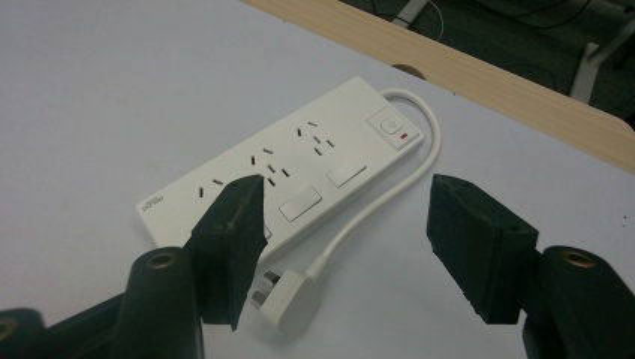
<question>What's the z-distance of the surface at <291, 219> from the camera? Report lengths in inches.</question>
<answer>8.8 in</answer>
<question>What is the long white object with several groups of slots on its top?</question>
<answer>It is a power strip.</answer>
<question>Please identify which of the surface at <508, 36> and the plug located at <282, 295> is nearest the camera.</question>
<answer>The plug located at <282, 295></answer>
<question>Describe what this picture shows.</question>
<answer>A dark two-jawed gripper is held open over a white power strip with a short cord and plug, lying on a pale table with a wood-coloured edge.</answer>
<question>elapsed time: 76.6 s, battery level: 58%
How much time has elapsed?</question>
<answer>The elapsed time is 76.6 s.</answer>
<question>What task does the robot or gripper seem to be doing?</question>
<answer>Reaching for an item on a table</answer>
